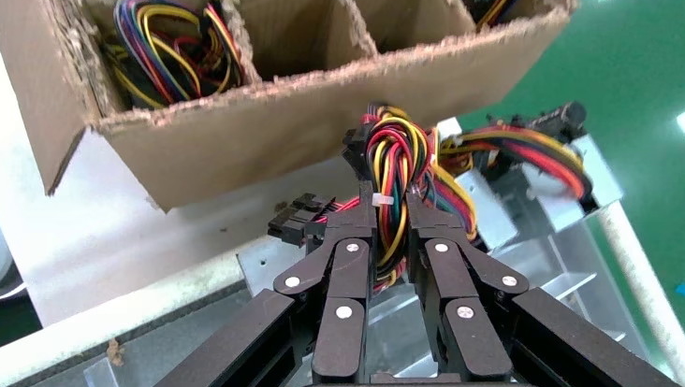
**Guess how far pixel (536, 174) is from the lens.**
approximately 342mm

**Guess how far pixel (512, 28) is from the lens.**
approximately 332mm

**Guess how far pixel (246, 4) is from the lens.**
approximately 319mm

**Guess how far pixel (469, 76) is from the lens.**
approximately 361mm

